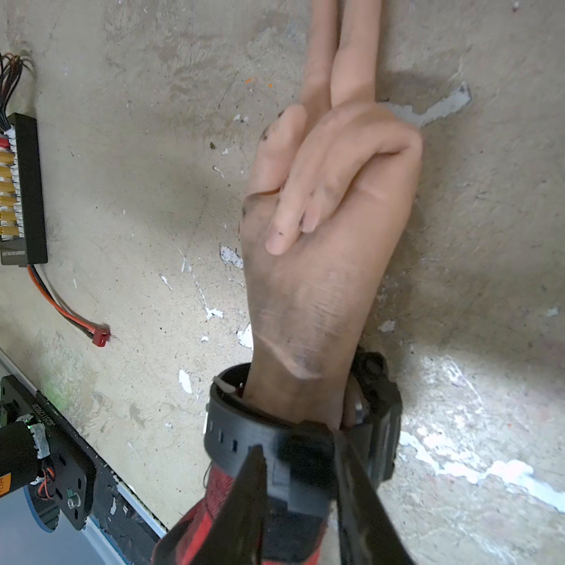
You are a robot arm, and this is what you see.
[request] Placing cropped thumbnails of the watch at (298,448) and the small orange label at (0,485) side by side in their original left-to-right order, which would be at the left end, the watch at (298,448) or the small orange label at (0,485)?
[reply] The small orange label.
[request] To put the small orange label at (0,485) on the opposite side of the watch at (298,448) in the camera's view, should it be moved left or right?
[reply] Right.
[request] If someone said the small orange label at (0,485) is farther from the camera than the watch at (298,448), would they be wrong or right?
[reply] Right.
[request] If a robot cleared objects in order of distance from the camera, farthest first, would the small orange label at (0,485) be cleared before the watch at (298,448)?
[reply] Yes.
